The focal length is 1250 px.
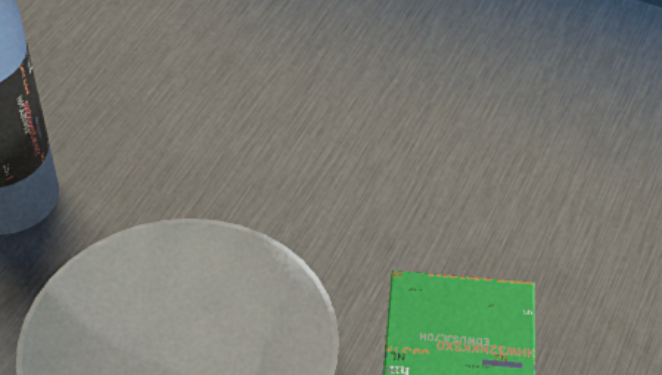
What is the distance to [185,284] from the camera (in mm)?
698

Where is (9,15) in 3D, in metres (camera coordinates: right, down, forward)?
(-0.162, -0.087, 0.637)

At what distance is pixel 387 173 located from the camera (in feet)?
2.507

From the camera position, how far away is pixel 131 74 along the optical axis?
817 millimetres

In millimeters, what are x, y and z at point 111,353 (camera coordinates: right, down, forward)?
(-117, 88, 672)

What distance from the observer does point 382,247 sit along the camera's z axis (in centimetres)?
72.7

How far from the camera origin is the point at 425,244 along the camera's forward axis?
28.68 inches

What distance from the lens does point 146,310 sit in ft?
2.265

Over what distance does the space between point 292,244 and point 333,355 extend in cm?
10.4

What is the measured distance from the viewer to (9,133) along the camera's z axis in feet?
2.213

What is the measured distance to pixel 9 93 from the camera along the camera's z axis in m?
0.657

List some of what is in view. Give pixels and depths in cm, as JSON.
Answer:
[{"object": "bowl", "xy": [177, 353], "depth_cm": 67.3}]
